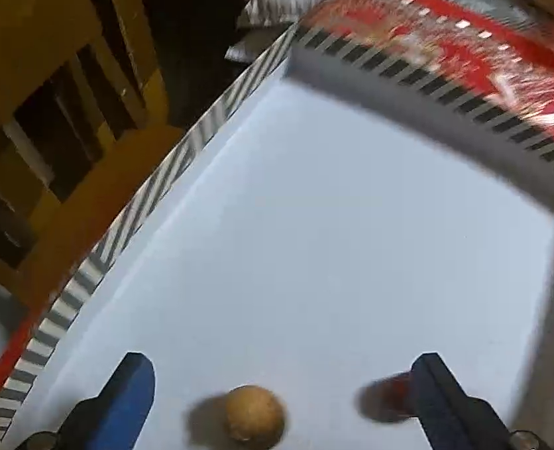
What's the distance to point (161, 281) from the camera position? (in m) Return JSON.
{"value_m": 0.190}
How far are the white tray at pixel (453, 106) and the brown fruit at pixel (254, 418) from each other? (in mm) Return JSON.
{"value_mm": 199}
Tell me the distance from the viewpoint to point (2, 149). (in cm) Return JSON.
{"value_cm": 52.8}
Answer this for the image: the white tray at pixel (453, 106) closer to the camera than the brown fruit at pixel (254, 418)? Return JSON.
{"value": false}
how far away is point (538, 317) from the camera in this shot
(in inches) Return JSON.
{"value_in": 7.2}
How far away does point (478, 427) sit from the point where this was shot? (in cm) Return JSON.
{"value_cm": 7.4}
